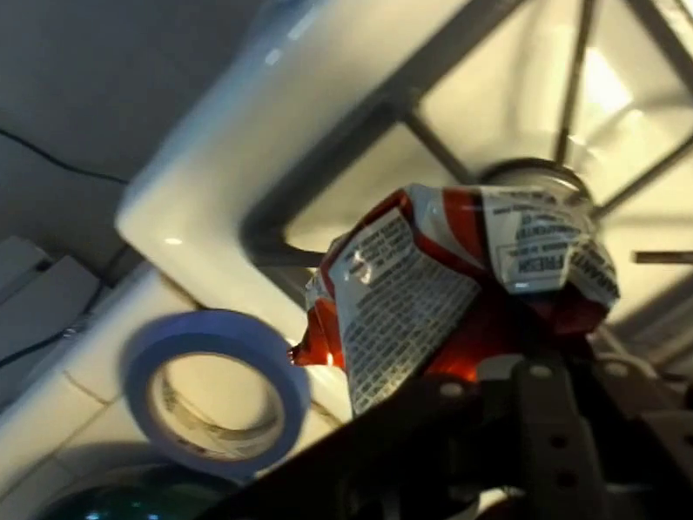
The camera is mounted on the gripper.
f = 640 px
Estimate how far from the lens the point at x=152, y=64 is. Give it in cm. -> I'd estimate 132.0 cm.
How far away does the bag located at x=556, y=237 sit from the point where this was shot? Give it in cm. -> It's 14.5 cm away.
In this photo, does the burner grate located at x=678, y=43 lie less than 53 cm from the point the shot was taken from? -> Yes.
Is the point at x=295, y=300 set back farther from the camera than the point at x=7, y=511? -> No.
Distance between the point at x=569, y=80 and the burner grate located at x=678, y=43 please
Give it in cm. -> My estimate is 6.2 cm.
What's nearer the camera in this picture, the blue tape roll located at x=212, y=334 or the point at x=650, y=485? -> Should be the point at x=650, y=485.
Could you work out the distance between the blue tape roll located at x=212, y=334 and the bag located at x=556, y=237? Give it in cm. -> Estimated: 26.6 cm.
